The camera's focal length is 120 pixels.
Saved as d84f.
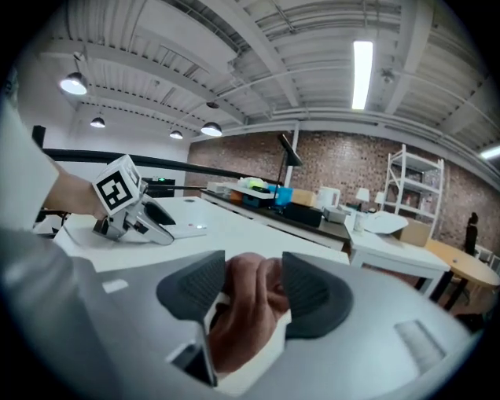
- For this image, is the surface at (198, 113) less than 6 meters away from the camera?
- yes
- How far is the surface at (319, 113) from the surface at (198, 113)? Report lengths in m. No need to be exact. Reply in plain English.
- approx 3.8 meters
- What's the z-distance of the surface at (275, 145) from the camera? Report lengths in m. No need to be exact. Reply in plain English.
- That's 3.0 meters.
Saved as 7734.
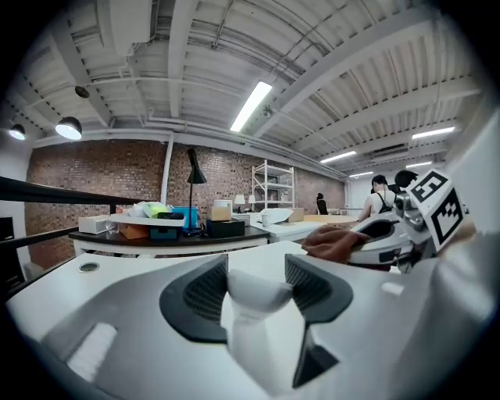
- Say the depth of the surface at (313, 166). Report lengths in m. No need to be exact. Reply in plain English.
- The surface at (313, 166) sits about 4.6 meters away.
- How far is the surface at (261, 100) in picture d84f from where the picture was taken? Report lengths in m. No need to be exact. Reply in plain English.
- About 2.2 meters.
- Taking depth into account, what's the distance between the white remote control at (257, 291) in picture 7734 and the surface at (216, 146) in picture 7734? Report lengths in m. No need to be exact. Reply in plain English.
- 3.2 meters
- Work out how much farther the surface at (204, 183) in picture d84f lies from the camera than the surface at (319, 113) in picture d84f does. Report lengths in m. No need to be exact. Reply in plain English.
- by 2.7 meters
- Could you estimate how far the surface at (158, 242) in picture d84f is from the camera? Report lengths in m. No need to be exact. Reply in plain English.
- Approximately 0.2 meters.
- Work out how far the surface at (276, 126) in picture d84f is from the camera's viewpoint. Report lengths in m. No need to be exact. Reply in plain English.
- Looks like 2.9 meters.
